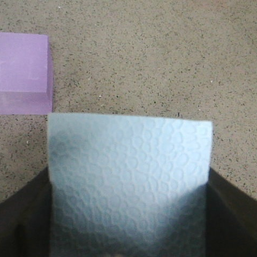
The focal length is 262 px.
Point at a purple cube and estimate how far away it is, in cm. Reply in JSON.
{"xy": [13, 72], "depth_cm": 22.9}
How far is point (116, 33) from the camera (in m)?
0.337
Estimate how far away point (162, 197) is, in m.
0.093
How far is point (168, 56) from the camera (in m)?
0.342
